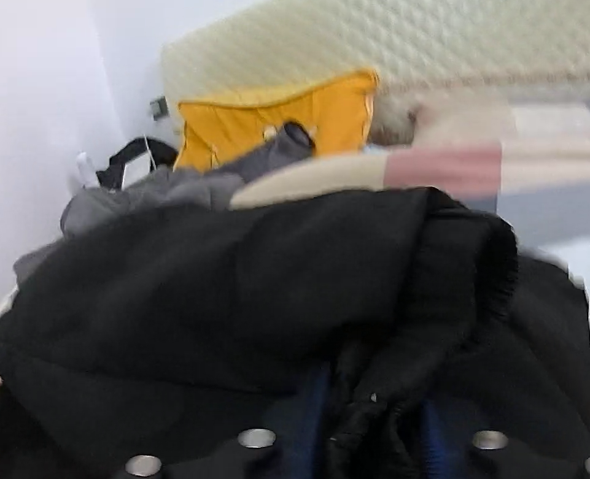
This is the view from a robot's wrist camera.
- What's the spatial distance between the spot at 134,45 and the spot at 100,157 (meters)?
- About 0.504 m
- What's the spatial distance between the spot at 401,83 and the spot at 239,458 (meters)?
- About 0.979 m
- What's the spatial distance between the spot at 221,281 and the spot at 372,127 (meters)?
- About 0.930 m
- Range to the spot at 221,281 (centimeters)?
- About 12.8 cm
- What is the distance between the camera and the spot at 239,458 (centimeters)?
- About 7.3 cm
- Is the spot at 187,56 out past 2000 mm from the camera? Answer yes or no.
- No
